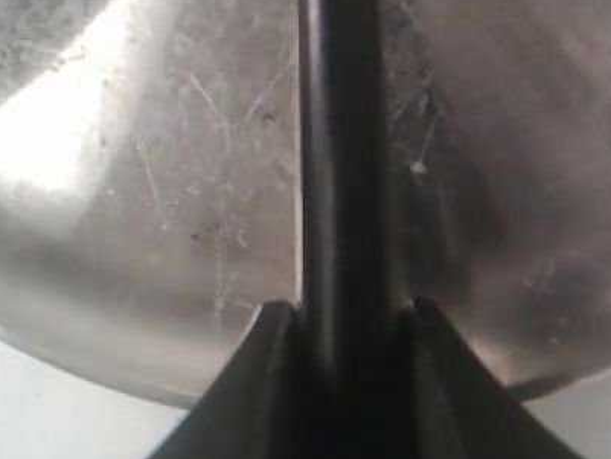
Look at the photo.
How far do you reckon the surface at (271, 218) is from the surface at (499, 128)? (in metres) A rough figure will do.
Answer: Roughly 0.04 meters in a straight line.
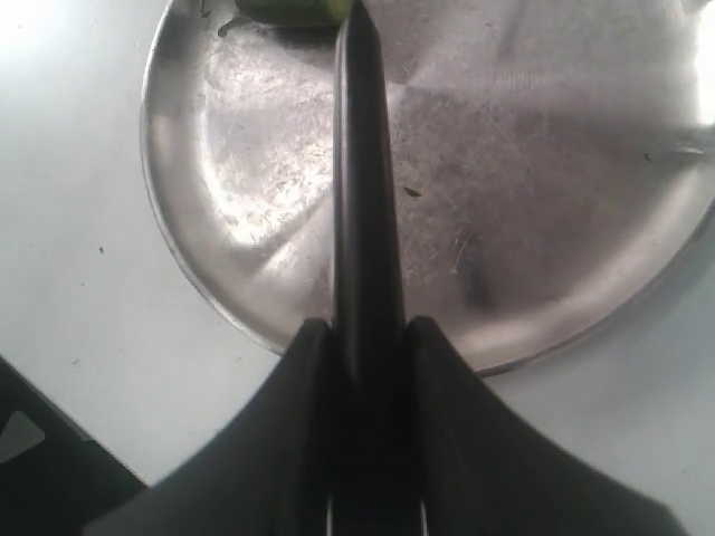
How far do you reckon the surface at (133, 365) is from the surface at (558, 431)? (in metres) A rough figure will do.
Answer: Roughly 0.20 meters in a straight line.
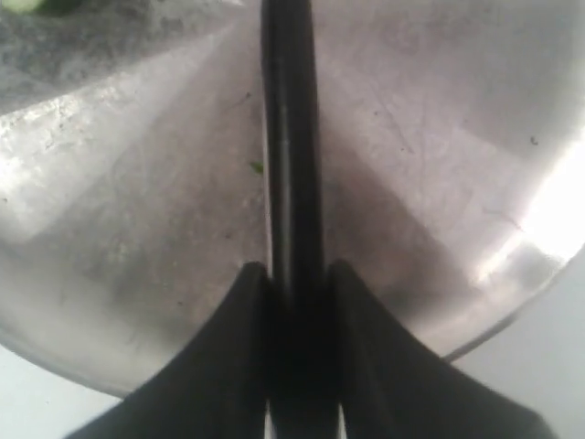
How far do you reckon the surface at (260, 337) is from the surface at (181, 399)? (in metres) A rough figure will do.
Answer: Roughly 0.04 meters in a straight line.
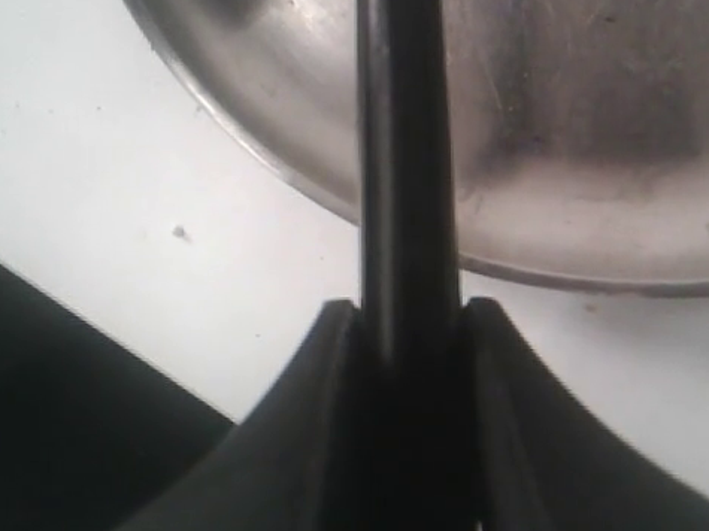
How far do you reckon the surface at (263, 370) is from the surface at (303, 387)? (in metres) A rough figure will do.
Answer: Roughly 0.10 meters in a straight line.
